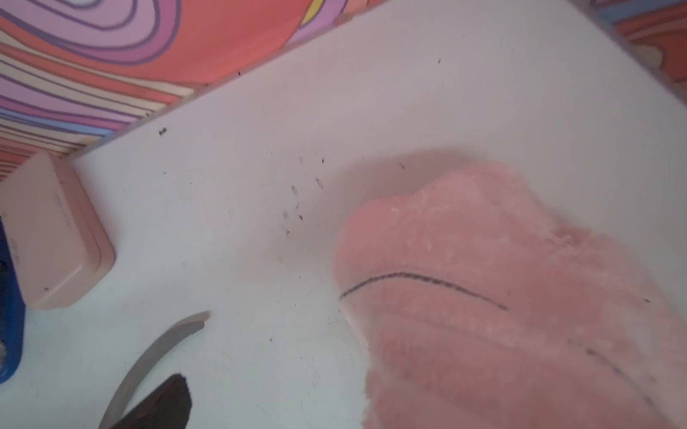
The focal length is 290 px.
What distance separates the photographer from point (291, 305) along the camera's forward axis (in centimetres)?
23.1

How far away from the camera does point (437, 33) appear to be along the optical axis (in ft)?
1.007

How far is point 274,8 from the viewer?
1.062ft

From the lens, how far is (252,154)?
0.959 feet

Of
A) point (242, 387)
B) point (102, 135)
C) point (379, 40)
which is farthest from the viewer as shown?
point (102, 135)

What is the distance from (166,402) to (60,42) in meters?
0.365

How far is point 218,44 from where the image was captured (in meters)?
0.331

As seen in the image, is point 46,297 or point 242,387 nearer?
point 242,387

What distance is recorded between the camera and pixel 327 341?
0.217 metres

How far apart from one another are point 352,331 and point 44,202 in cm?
32.3

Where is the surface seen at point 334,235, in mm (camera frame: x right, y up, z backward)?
(-9, -17, -246)

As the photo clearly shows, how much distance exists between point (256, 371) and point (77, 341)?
0.180 meters

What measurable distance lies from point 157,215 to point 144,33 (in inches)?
6.97

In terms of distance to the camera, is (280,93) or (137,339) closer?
(137,339)

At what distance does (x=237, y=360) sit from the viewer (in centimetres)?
22.3

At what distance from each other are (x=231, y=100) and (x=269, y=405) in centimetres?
28.5

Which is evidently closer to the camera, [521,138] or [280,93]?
[521,138]

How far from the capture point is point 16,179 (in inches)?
11.50

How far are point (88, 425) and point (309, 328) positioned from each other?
198 millimetres

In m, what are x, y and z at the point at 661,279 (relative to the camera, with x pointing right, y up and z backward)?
(0.206, -0.040, -0.197)

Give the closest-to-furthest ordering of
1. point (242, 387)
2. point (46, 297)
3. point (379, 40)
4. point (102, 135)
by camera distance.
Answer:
1. point (242, 387)
2. point (46, 297)
3. point (379, 40)
4. point (102, 135)

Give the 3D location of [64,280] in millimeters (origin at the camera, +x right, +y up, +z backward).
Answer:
(-246, -55, -242)

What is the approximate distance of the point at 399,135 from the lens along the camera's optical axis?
10.69 inches
